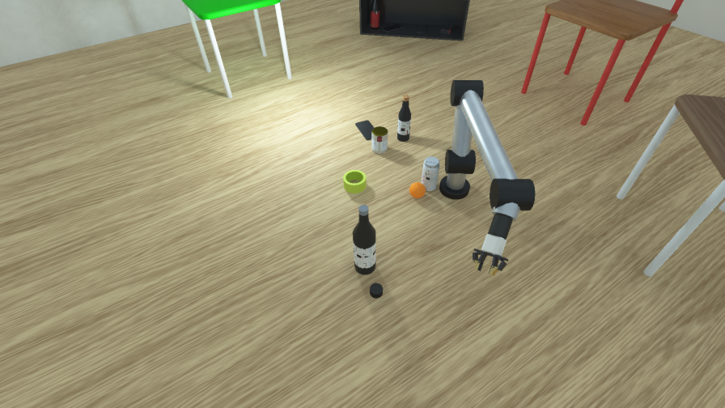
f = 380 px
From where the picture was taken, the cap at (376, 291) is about 1.28 m away.
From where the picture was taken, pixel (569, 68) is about 2.28 m away.
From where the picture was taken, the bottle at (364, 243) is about 1.22 m away.
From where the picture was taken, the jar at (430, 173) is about 1.56 m away.
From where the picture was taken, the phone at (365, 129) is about 1.95 m away.
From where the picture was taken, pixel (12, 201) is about 1.65 m away.
